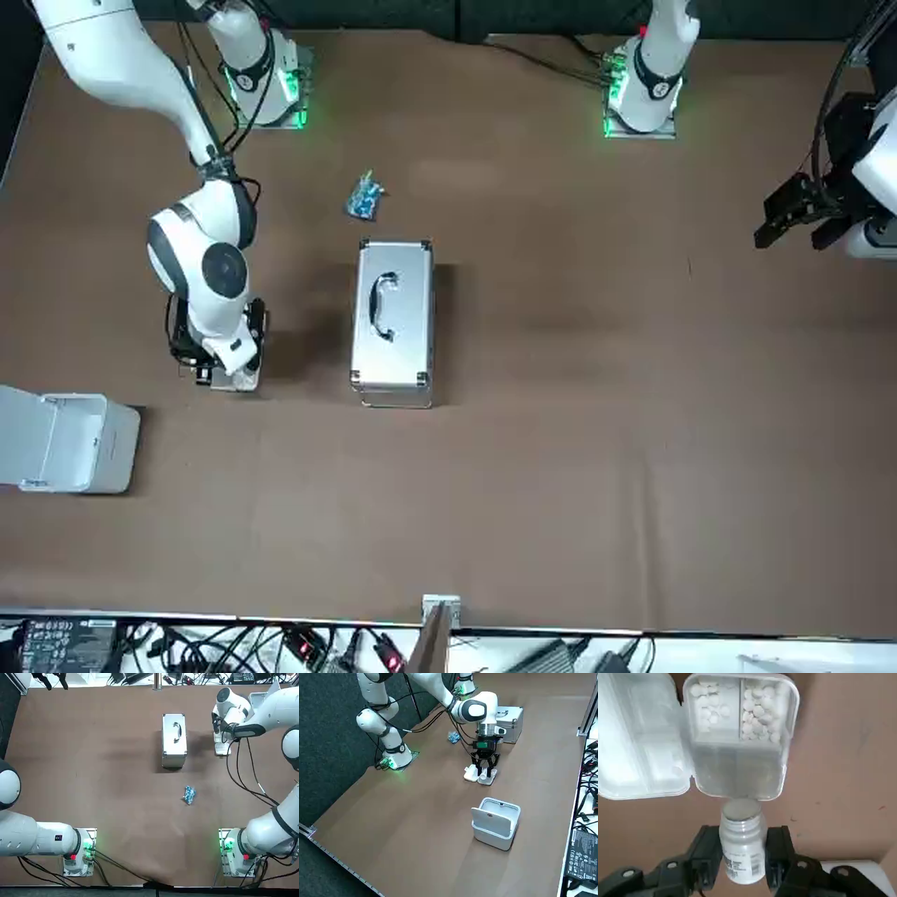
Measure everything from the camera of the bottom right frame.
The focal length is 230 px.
longest extent of the medicine bottle at (741, 842) (m) = 0.053
the medicine bottle at (741, 842) aperture needed (m) = 0.026
estimated depth of the open box at (737, 772) (m) = 0.184
lens-to-medicine bottle at (741, 842) distance (m) = 0.121
